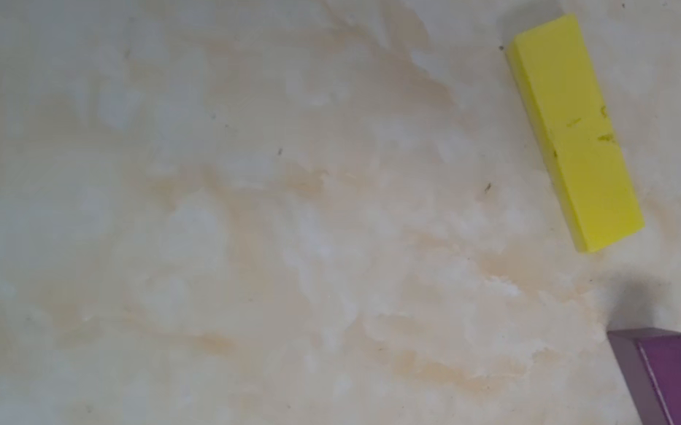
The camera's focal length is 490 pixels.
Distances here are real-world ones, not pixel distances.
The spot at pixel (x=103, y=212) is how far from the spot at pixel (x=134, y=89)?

46 millimetres

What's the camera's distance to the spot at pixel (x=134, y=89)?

225 millimetres

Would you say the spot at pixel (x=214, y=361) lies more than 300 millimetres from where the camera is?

No

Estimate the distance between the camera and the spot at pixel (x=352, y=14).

224 millimetres

